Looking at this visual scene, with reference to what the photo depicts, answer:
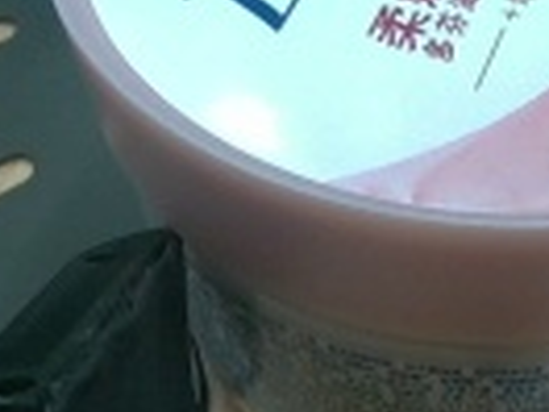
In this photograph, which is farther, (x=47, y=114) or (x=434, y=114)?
(x=47, y=114)

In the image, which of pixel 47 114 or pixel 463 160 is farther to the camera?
pixel 47 114

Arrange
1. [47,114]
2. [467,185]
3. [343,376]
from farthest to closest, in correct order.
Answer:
[47,114], [343,376], [467,185]

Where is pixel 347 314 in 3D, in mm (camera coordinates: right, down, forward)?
(7, 10, 81)

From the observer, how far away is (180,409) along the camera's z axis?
3.79 inches

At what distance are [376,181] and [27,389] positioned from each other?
0.03 m

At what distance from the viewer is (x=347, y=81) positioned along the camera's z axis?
0.08m

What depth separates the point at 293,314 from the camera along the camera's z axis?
86 millimetres

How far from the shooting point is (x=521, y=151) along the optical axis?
2.79 inches

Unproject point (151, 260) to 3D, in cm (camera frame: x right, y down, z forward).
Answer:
(-1.2, 0.6, 9.2)

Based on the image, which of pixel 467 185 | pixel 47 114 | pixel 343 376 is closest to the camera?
pixel 467 185

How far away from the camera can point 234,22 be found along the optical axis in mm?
81

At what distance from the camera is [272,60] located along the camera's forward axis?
3.09 inches

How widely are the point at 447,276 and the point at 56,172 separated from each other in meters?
0.12

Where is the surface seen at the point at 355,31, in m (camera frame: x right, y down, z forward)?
(0.007, -0.015, 0.079)

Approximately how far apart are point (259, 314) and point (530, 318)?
0.03 metres

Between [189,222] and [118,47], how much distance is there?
0.058 feet

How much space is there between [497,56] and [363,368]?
1.28 inches

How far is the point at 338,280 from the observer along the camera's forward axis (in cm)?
7.7

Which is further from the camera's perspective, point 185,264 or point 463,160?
point 185,264

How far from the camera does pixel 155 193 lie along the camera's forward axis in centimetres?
9.0

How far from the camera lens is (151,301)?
0.09m

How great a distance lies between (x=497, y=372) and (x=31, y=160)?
0.414ft
